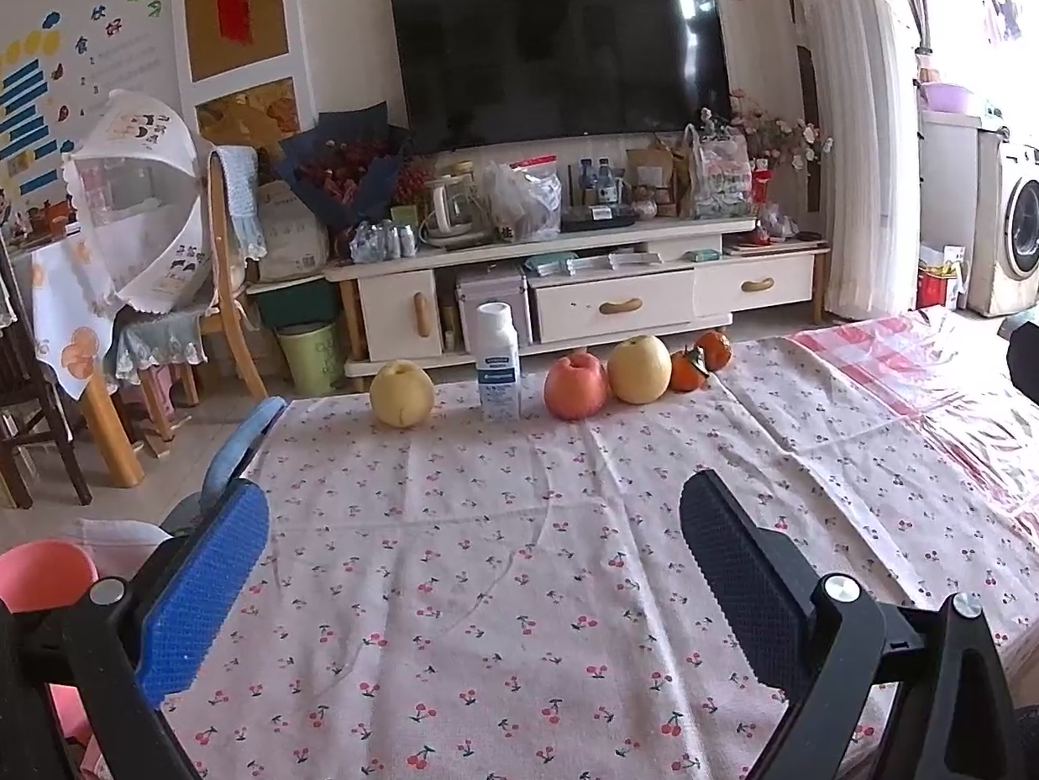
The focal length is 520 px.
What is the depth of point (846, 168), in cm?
144.0
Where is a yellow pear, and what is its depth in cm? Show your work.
Pixel: (401, 395)
Endpoints: (401, 360), (401, 429)
Apparent size = 429 - 360 = 69 px
True size ≈ 8.3 cm
Distance from the camera = focal length · true size / apparent size = 520 · 8.3 / 69 = 62.6 cm
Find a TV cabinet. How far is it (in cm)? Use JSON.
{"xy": [565, 301], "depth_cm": 162.0}
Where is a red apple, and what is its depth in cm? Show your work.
Pixel: (575, 385)
Endpoints: (543, 402), (607, 373)
Apparent size = √((607 - 543)² + (402 - 373)²) = 70 px
True size ≈ 8.0 cm
Distance from the camera = focal length · true size / apparent size = 520 · 8.0 / 70 = 59.4 cm
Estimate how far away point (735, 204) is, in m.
1.58
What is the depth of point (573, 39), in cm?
157.6
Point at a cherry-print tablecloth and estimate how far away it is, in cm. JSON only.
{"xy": [498, 587], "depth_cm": 36.8}
